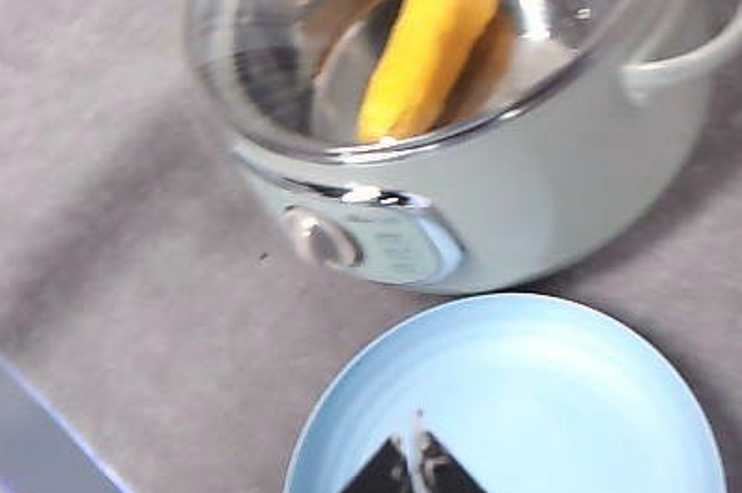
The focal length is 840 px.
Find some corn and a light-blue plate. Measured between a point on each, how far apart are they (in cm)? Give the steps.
Corn: at (449, 6), depth ~ 43.2 cm
Light-blue plate: at (561, 409), depth ~ 40.0 cm
Difference across the image ~ 20.9 cm
Depth difference = 43.2 - 40.0 = 3.2 cm
Total distance = sqrt(difference across the image**2 + depth difference**2) = sqrt(20.9**2 + 3.2**2) = 21.1 cm
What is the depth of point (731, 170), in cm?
43.5
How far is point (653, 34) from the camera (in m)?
0.34
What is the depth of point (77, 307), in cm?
55.7
